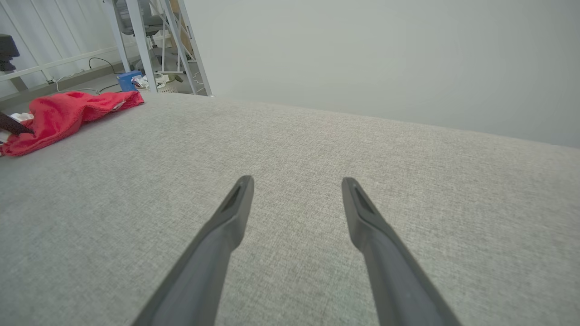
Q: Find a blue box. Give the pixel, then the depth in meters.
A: (127, 80), 1.45 m
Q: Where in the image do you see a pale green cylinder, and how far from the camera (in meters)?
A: I don't see a pale green cylinder.
